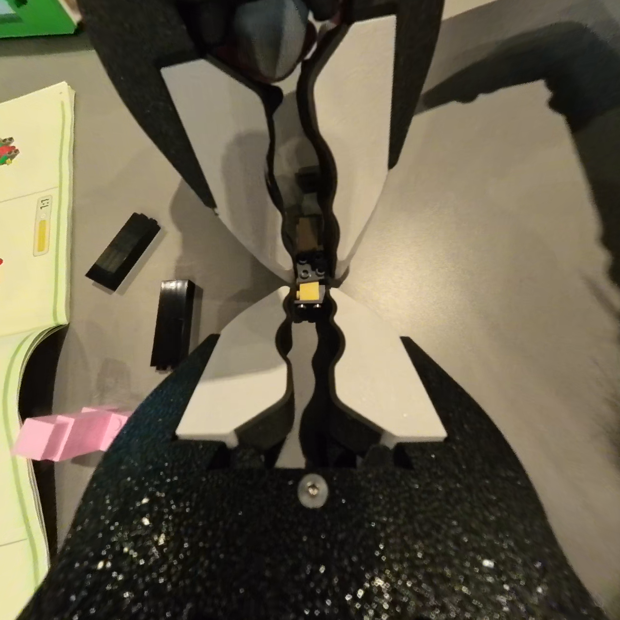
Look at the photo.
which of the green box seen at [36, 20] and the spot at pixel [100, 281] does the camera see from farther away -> the green box seen at [36, 20]
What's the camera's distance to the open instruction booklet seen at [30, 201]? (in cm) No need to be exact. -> approx. 18 centimeters
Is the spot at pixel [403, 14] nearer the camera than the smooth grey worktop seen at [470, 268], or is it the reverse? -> the spot at pixel [403, 14]
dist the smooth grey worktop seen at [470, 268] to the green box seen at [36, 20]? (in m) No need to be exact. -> approx. 0.40 meters
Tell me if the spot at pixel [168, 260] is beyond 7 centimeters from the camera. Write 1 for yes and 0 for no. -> 1
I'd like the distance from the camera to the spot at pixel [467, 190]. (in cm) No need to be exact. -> approx. 16 centimeters
